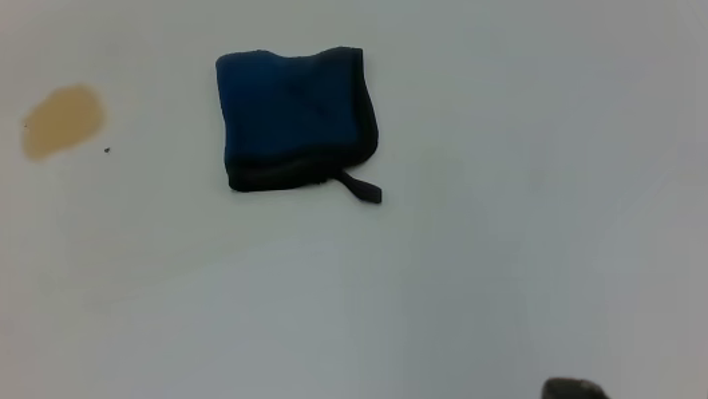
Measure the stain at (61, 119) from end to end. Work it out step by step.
Real size ≈ 5.9 cm
Edge pixels: (23, 134), (101, 104)
Apparent size = √((101 − 23)² + (134 − 104)²) = 84 px
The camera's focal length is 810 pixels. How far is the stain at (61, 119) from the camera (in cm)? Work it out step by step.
Distance = focal length × real size ÷ apparent size = 810 × 5.9 ÷ 84 = 56.9 cm
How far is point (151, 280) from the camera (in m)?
0.526
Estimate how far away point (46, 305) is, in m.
0.519
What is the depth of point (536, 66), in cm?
60.8
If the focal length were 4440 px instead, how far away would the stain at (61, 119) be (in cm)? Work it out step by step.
Distance = focal length × real size ÷ apparent size = 4440 × 5.9 ÷ 84 = 311.9 cm
